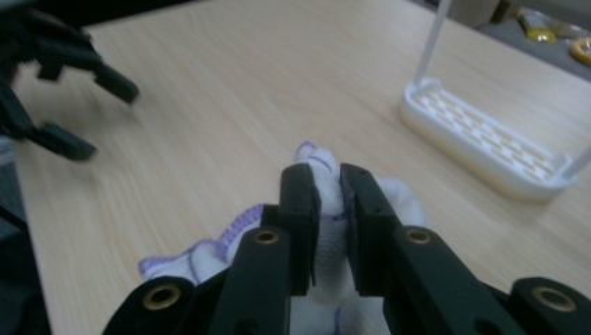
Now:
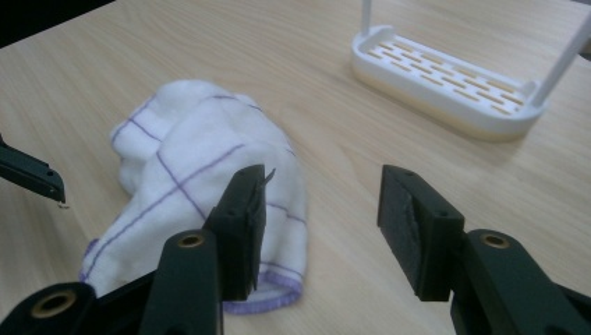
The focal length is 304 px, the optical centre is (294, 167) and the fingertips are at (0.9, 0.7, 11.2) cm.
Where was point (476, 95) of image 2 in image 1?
[510, 157]
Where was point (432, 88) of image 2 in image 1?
[473, 144]
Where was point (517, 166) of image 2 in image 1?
[542, 227]
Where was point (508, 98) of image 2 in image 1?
[539, 165]
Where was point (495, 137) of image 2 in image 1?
[525, 198]
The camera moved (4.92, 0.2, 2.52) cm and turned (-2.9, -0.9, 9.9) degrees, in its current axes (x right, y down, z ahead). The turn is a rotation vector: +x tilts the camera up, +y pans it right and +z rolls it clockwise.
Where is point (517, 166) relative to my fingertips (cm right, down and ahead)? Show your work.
Same point in image 1: (542, 227)
Lens distortion: small
Corrected for the turn = (542, 227) rotated by (2.9, 0.9, -9.9) degrees = (554, 168)
Parallax in x = 554 - 517 = 37 px
Pixels from centre = 554 - 294 = 260 px
Depth = (focal length · move right - pixels from centre · move ahead) / parallax = (304 · 4.92 - 260 · 2.52) / 37 = (1495.68 - 655.2) / 37 = 840.48 / 37 = 22.7 cm
Right of the camera ≈ 16.8 cm
Down from the camera ≈ 0.0 cm
Offset = (right, down, depth) - fingertips = (16.8, 0.0, 22.7) - (0.9, 0.7, 11.2) = (15.9, -0.7, 11.5) cm
Would the fingertips close on that exact spot? no
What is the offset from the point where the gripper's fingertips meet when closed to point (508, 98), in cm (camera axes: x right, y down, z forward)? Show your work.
Same point in image 1: (539, 165)
Lens distortion: small
Corrected for the turn = (539, 165) rotated by (2.9, 0.9, -9.9) degrees = (543, 106)
Parallax in x = 543 - 508 = 35 px
Pixels from centre = 543 - 294 = 249 px
Depth = (focal length · move right - pixels from centre · move ahead) / parallax = (304 · 4.92 - 249 · 2.52) / 35 = (1495.68 - 627.48) / 35 = 868.2 / 35 = 24.8 cm
Right of the camera ≈ 17.6 cm
Down from the camera ≈ -5.7 cm
Offset = (right, down, depth) - fingertips = (17.6, -5.7, 24.8) - (0.9, 0.7, 11.2) = (16.7, -6.4, 13.6) cm
Would the fingertips close on that exact spot? no
